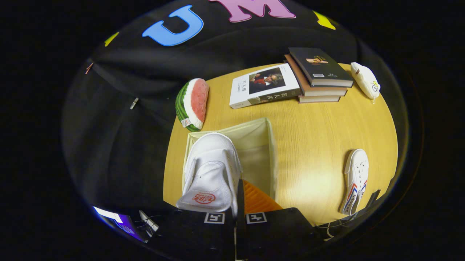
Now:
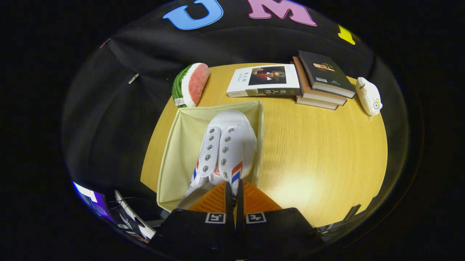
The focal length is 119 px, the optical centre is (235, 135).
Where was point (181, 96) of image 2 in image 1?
[186, 117]
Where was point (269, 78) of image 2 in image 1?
[267, 83]
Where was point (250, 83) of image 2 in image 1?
[250, 92]
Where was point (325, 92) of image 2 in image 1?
[324, 86]
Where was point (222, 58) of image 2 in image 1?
[216, 69]
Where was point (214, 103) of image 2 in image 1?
[219, 117]
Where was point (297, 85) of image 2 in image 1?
[296, 85]
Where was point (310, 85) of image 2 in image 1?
[309, 83]
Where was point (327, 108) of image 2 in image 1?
[330, 101]
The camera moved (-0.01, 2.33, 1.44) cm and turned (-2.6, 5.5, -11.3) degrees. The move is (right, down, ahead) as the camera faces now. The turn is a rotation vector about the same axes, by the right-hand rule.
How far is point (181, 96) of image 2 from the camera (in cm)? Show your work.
Same point in image 1: (186, 117)
Lens distortion: too large to triangulate
Depth ≈ 40.4 cm
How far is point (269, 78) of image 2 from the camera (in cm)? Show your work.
Same point in image 1: (267, 83)
Lens distortion: too large to triangulate
Depth ≈ 36.9 cm
